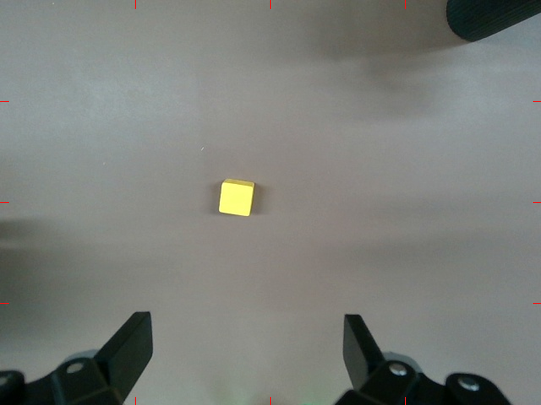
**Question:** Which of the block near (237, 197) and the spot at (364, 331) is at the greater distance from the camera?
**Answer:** block near (237, 197)

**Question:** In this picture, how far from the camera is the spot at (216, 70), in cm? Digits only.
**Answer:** 52.8

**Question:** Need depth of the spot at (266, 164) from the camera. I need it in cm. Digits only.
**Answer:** 56.1

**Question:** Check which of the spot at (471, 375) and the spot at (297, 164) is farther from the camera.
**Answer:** spot at (297, 164)

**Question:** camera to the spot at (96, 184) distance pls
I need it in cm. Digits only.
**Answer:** 56.7

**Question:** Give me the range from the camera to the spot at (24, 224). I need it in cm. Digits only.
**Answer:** 58.1

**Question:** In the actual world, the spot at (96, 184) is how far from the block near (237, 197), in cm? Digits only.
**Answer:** 25.4

